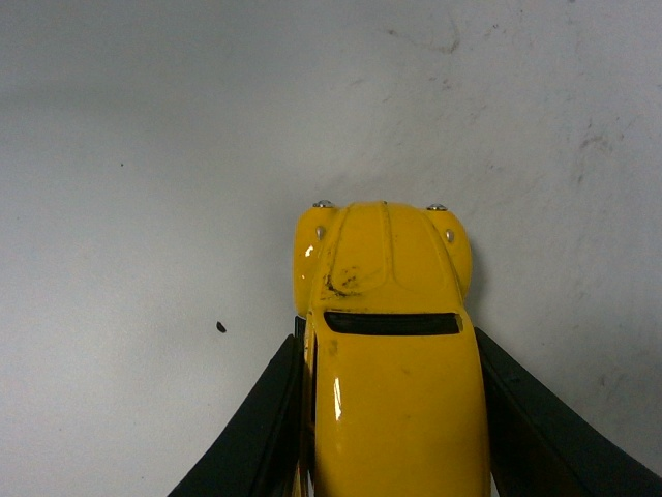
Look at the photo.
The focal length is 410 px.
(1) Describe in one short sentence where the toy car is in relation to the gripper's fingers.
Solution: The toy car is between the two black gripper fingers.
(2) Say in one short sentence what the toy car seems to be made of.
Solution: It seems to be made of painted metal or hard, glossy plastic.
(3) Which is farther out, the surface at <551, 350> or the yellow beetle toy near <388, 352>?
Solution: surface at <551, 350>
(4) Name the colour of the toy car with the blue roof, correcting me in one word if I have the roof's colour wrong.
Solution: Yellow
